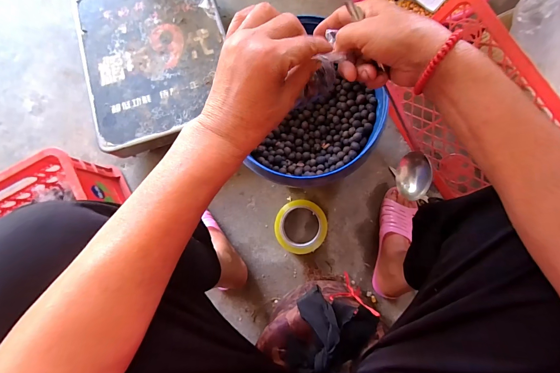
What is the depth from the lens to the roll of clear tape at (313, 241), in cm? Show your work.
Edges: (300, 199), (300, 255)
True span across the view ~ 12.2 cm
Apparent span = 255 - 199 = 56 px
Focal length ~ 270 px
Distance from the camera = focal length * true span / apparent span = 270 * 12.2 / 56 = 58.8 cm
